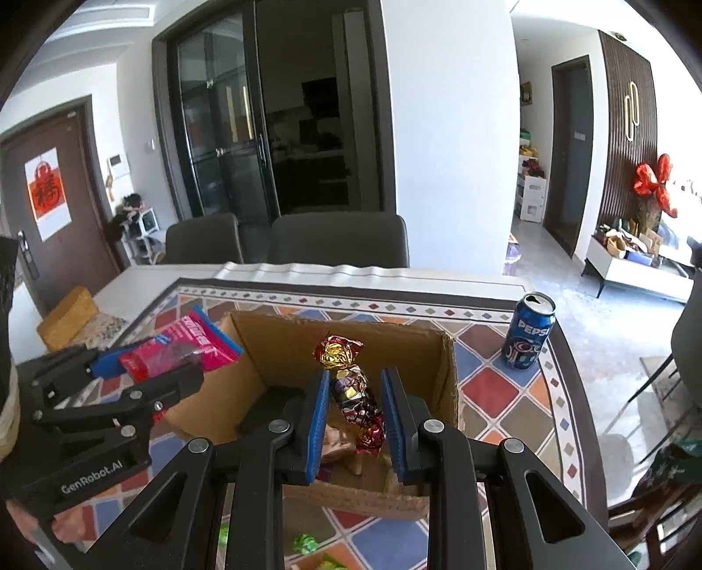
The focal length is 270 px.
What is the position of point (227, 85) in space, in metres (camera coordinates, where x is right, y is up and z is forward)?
(-0.772, 1.317, 1.114)

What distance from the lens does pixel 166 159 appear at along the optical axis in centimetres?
136.1

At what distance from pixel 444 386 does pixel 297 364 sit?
6.58 inches

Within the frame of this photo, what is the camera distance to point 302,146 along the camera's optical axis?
3062 millimetres

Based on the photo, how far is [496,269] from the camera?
4.433 feet

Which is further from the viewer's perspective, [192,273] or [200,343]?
[192,273]

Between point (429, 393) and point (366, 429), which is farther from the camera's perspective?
point (429, 393)

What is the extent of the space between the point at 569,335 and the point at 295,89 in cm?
379.1

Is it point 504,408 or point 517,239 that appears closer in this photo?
point 504,408

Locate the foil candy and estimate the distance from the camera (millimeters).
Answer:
(353, 394), 114 millimeters

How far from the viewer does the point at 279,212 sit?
1.581 metres

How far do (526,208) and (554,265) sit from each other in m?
1.174

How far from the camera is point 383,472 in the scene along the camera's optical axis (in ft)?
0.823

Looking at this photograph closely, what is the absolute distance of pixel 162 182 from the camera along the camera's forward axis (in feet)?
4.849

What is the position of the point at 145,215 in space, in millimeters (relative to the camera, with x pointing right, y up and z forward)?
(-1629, 678, 1565)

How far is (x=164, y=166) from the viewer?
140.0 cm

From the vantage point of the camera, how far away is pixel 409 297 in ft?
1.748

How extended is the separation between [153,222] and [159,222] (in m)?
0.049
